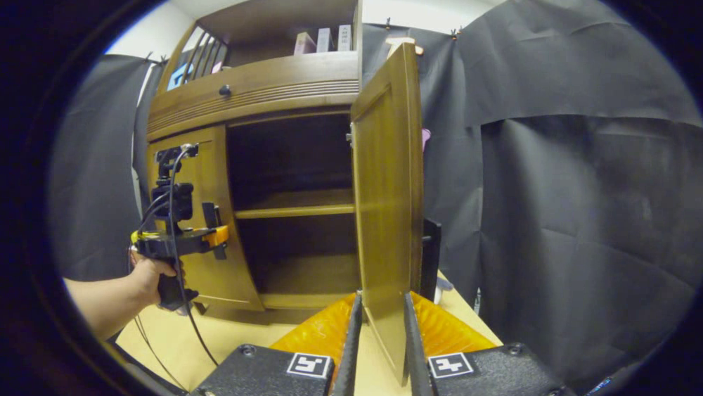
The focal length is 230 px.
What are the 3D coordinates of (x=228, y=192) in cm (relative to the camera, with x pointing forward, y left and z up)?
(43.4, 26.7, 1.6)

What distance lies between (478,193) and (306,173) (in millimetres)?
827

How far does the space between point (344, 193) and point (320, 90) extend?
29.5cm

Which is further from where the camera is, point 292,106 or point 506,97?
point 506,97

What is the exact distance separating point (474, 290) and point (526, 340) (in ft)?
1.807

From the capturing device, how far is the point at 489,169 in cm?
85.7

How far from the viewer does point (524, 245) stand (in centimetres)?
60.4

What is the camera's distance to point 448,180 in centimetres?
104.4

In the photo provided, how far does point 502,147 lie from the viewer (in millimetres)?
702

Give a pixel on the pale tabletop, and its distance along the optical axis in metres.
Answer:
(240, 333), 0.499 metres

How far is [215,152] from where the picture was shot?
0.415 metres

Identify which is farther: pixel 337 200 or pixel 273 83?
pixel 337 200

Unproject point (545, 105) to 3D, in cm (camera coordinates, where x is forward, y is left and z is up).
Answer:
(43.5, -56.5, 33.3)

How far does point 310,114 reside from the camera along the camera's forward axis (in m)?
0.413

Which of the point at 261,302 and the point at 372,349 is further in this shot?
the point at 261,302

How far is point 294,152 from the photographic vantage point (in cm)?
67.9

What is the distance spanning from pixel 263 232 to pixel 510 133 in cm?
98.3

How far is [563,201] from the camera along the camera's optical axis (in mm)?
440
